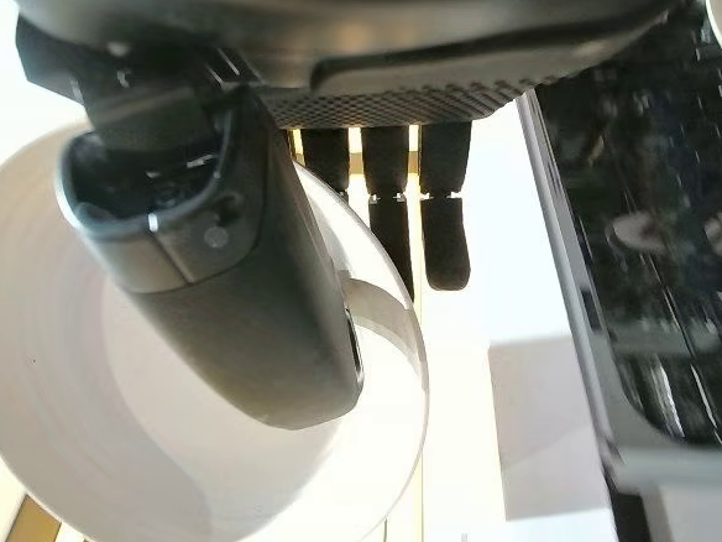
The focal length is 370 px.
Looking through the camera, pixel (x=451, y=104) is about 0.072 m away.
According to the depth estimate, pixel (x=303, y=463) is 0.133 m from the camera.
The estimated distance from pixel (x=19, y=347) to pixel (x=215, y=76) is 0.144 m.
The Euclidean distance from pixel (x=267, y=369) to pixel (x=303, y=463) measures 0.077 m.
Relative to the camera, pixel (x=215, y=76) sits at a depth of 0.049 m.
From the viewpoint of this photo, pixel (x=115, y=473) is 0.145 m away.
